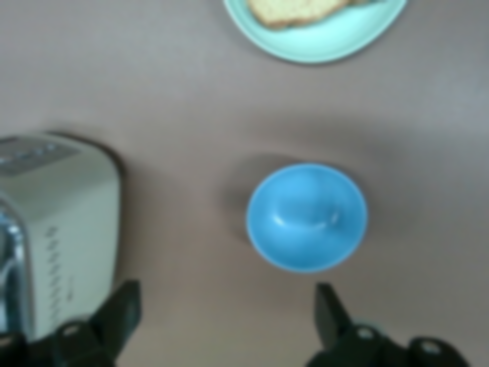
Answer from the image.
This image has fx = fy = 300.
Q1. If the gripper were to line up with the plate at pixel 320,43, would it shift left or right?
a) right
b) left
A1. a) right

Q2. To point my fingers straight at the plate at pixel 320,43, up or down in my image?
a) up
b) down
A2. a) up

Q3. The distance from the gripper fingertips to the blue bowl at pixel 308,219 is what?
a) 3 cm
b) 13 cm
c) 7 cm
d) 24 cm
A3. d) 24 cm

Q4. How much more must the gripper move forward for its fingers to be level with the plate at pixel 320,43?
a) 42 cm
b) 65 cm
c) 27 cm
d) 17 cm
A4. d) 17 cm

